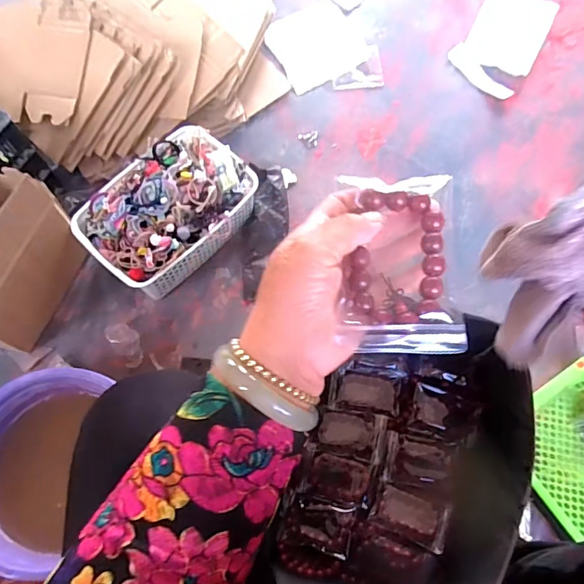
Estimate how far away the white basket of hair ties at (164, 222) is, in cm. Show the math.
Edge pixels: (106, 269), (234, 152)
Real size ≈ 30.5 cm
Size in the image = √((234 - 106)² + (269 - 152)²) = 173 px
Focal length ≈ 460 px
Distance from the camera = focal length × real size / size in the image = 460 × 30.5 / 173 = 81.1 cm
